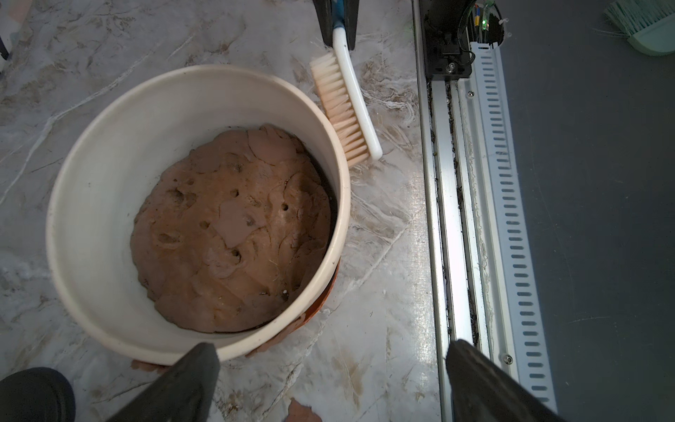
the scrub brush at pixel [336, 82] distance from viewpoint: 18.3 centimetres
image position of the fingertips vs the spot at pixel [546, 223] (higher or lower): lower
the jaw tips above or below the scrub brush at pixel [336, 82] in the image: below
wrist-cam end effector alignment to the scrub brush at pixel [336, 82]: right by 0.2 centimetres and up by 9.4 centimetres
